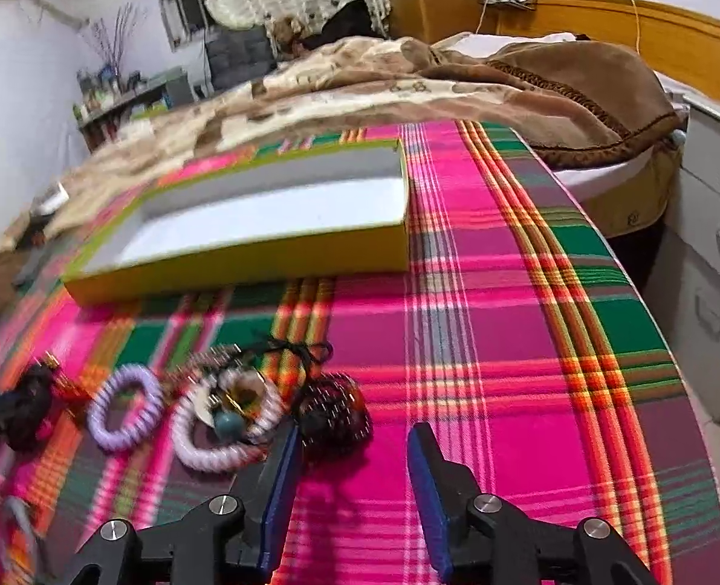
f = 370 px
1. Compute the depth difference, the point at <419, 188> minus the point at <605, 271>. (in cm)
10.4 centimetres.
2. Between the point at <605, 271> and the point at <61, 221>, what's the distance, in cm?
98.9 centimetres.
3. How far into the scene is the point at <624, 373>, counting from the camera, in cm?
14.1 centimetres.
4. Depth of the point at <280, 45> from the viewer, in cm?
210.2 centimetres.
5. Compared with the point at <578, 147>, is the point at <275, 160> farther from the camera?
No.
